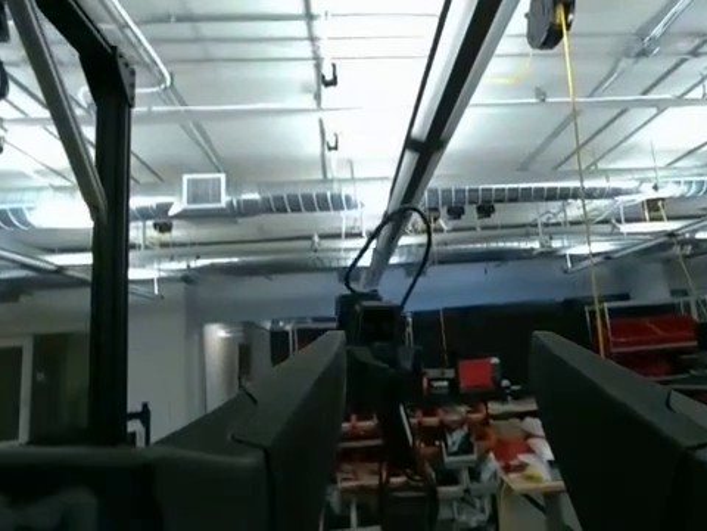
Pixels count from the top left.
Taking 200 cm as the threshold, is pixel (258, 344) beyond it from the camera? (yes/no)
yes

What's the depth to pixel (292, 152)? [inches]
155.9 in

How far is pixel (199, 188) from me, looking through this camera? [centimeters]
406.1 cm

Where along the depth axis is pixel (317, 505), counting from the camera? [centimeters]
8.2 cm

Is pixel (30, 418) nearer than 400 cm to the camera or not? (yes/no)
no

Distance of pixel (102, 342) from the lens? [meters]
0.644 m

